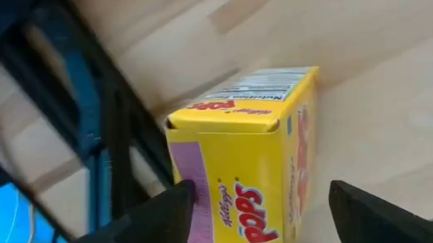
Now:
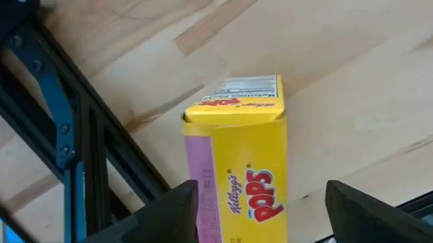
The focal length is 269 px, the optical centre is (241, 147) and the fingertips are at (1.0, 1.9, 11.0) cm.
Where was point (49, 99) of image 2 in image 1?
[75, 80]
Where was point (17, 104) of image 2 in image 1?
[41, 84]
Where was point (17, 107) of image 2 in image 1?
[41, 87]
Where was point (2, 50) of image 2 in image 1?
[25, 24]
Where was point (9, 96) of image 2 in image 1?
[33, 74]
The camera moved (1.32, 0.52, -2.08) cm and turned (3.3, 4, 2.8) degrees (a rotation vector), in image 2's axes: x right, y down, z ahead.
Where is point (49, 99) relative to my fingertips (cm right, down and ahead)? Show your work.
Match in image 1: (75, 80)
Lens distortion: small
Corrected for the turn = (75, 80) rotated by (-3.3, -4, -2.8) degrees = (47, 102)
Shift in y = 102 − 99 = 3 px, too small to triangulate
Depth by eye ≈ 18.5 cm
Right of the camera ≈ -13.4 cm
Down from the camera ≈ -3.3 cm
From the fingertips = (right, down, depth) − fingertips = (-13.4, -3.3, 18.5) − (1.0, 1.9, 11.0) = (-14.4, -5.2, 7.5) cm
Would the fingertips close on that exact spot? no
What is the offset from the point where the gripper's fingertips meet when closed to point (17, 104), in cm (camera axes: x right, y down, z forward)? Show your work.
Match in image 1: (41, 84)
Lens distortion: small
Corrected for the turn = (41, 84) rotated by (-3.3, -4, -2.8) degrees = (10, 108)
Shift in x = 10 − 17 = -7 px, too small to triangulate
Depth by eye ≈ 20.7 cm
Right of the camera ≈ -17.5 cm
Down from the camera ≈ -3.3 cm
From the fingertips = (right, down, depth) − fingertips = (-17.5, -3.3, 20.7) − (1.0, 1.9, 11.0) = (-18.5, -5.2, 9.7) cm
Would the fingertips close on that exact spot? no
